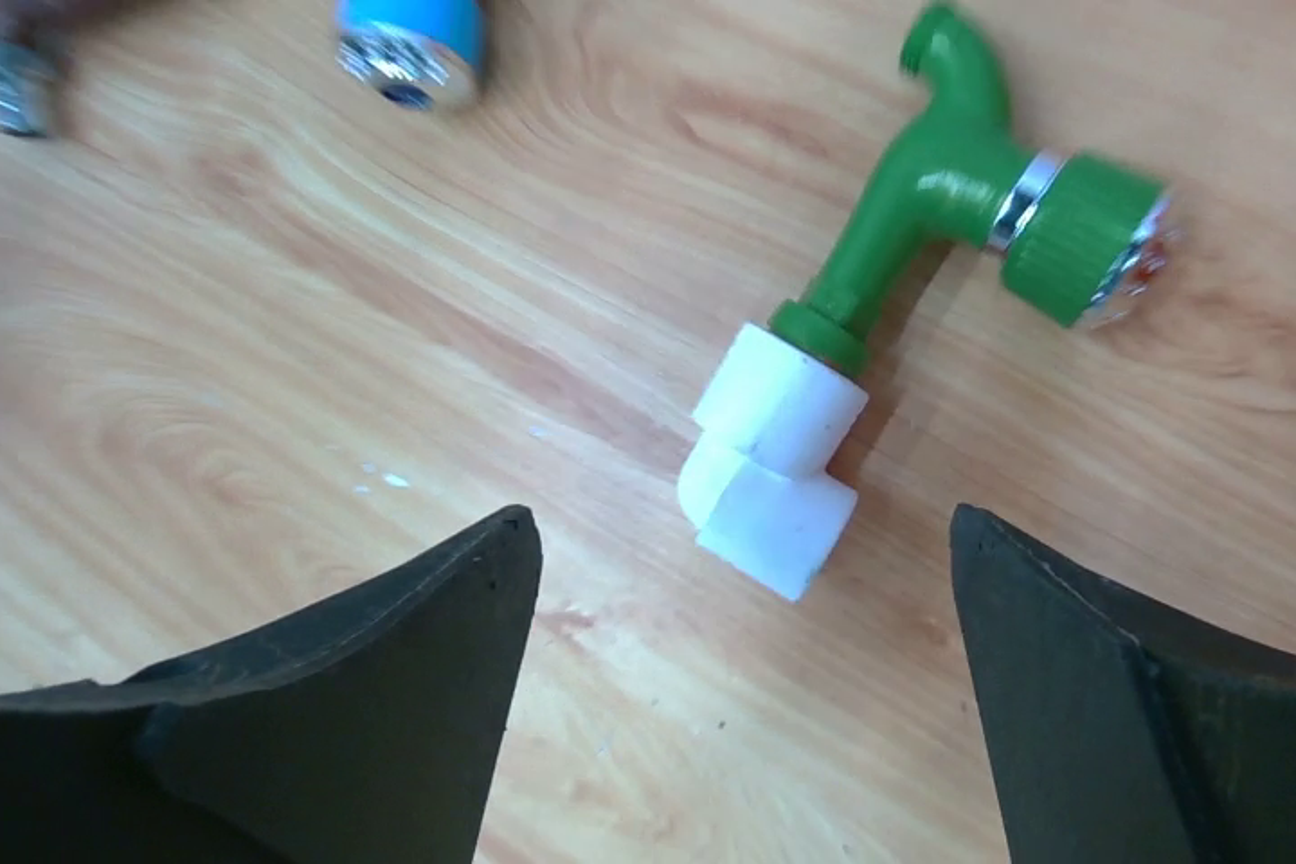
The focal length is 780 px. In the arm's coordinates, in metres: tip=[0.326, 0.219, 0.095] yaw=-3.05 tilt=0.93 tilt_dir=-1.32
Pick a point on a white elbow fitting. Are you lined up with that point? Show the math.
White elbow fitting: at (765, 504)
Spot straight below the gripper: (760, 506)
Gap right in the picture ≈ 0.001 m
Gap up in the picture ≈ 0.000 m
Picture right, in the arm's axes = (cos(yaw), sin(yaw)) = (cos(-3.05), sin(-3.05)) = (-0.996, -0.091)
Picture up, in the arm's axes = (-sin(yaw), cos(yaw)) = (0.091, -0.996)
Move = gap right × picture right + gap up × picture up = 0.001 × (-0.996, -0.091) + 0.000 × (0.091, -0.996) = (-0.001, 0.000) m
New position = tip + move = (0.326, 0.219) + (-0.001, 0.000) = (0.325, 0.219) m
Length of the move = √((-0.001)² + 0.000²) = 0.001 m
Lined up (within 0.02 m)? 0.001 < 0.02, so yes
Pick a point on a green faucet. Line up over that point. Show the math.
Green faucet: at (1068, 215)
Spot straight below the gripper: (760, 506)
Gap right in the picture ≈ 0.072 m
Gap up in the picture ≈ 0.066 m
Picture right, in the arm's axes = (cos(yaw), sin(yaw)) = (cos(-3.05), sin(-3.05)) = (-0.996, -0.091)
Picture up, in the arm's axes = (-sin(yaw), cos(yaw)) = (0.091, -0.996)
Move = gap right × picture right + gap up × picture up = 0.072 × (-0.996, -0.091) + 0.066 × (0.091, -0.996) = (-0.066, -0.072) m
New position = tip + move = (0.326, 0.219) + (-0.066, -0.072) = (0.260, 0.147) m
Length of the move = √((-0.066)² + (-0.072)²) = 0.098 m
Lined up already (within 0.02 m)? 0.098 ≥ 0.02, so no
